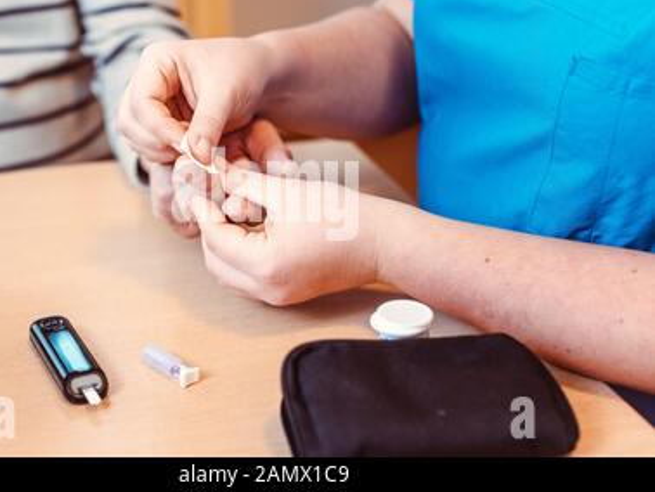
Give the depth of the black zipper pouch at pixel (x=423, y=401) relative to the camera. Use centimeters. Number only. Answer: 86.7
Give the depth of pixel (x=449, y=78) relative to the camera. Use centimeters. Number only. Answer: 116.1
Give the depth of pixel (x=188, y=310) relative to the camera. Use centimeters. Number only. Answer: 101.8
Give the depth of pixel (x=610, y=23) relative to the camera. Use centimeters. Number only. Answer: 102.3
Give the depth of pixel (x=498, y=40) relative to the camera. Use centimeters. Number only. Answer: 110.7
